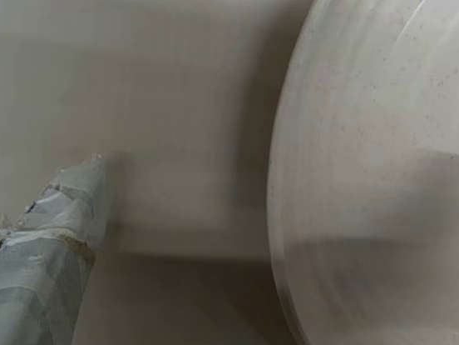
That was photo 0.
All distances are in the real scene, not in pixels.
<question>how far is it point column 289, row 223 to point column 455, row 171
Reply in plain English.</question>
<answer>roughly 0.051 m</answer>
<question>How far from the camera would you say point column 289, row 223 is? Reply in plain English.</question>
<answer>Its depth is about 0.147 m.</answer>
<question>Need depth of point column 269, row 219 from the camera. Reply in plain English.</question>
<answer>Looks like 0.143 m.</answer>
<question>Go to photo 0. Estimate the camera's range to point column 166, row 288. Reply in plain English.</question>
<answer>Depth: 0.154 m.</answer>
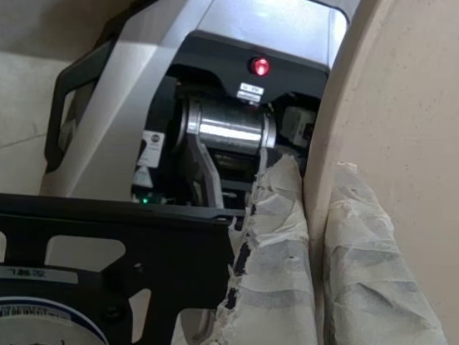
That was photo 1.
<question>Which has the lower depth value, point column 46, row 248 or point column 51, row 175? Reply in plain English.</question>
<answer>It looks like point column 46, row 248 is nearer.</answer>
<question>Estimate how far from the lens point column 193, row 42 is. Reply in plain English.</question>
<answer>Maybe 0.836 m.</answer>
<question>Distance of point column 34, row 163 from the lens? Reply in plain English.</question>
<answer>That's 1.100 m.</answer>
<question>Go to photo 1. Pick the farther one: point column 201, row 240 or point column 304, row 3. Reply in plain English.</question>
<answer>That's point column 304, row 3.</answer>
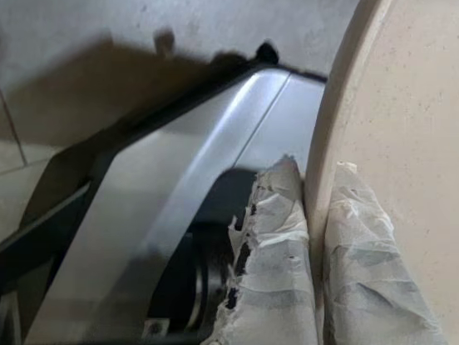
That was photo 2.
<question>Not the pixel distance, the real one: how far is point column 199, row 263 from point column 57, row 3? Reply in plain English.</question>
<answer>Estimated: 0.332 m.</answer>
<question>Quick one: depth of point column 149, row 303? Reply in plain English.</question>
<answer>About 0.507 m from the camera.</answer>
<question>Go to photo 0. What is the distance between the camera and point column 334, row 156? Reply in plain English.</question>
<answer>I'd estimate 0.146 m.</answer>
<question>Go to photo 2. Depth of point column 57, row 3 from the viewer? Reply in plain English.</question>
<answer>Maybe 0.617 m.</answer>
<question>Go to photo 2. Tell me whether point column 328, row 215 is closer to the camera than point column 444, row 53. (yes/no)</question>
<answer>yes</answer>
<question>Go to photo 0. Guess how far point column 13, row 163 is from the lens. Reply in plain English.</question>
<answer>Roughly 0.135 m.</answer>
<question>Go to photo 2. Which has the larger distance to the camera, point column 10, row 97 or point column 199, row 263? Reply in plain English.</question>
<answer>Point column 10, row 97 is further.</answer>
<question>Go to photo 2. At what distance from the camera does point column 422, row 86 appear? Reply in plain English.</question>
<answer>Roughly 0.148 m.</answer>
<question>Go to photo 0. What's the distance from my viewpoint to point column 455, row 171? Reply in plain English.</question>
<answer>Roughly 0.153 m.</answer>
